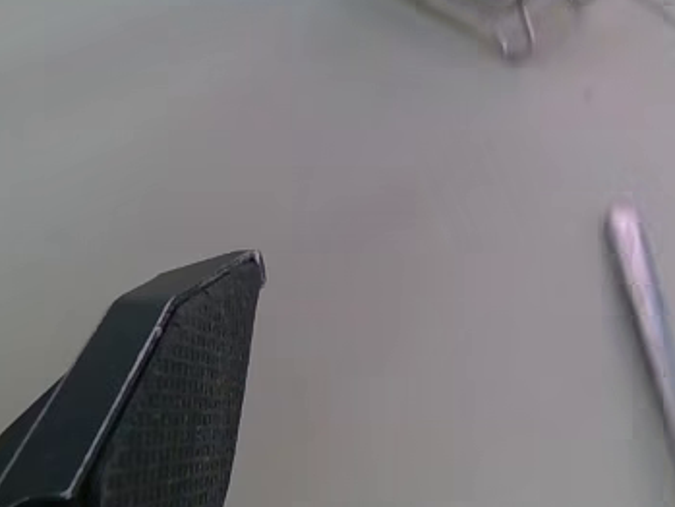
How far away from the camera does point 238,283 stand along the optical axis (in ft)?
0.319

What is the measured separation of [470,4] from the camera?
297 mm

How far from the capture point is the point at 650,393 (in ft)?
0.661

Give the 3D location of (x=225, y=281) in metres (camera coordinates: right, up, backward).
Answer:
(-0.013, -0.003, -0.092)

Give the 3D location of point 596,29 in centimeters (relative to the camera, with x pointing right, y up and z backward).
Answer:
(10.9, 9.4, -30.7)

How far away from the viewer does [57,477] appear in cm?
6.0

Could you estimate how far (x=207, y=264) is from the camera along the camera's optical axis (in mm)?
98

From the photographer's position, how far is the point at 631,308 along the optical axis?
8.62 inches

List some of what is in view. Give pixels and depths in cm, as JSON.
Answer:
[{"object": "spoon", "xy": [664, 397], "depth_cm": 20.1}]

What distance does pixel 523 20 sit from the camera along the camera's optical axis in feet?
0.998

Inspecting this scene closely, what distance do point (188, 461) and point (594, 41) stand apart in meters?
0.278

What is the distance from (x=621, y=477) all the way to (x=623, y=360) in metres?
0.034

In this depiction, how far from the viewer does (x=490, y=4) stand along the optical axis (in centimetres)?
30.0
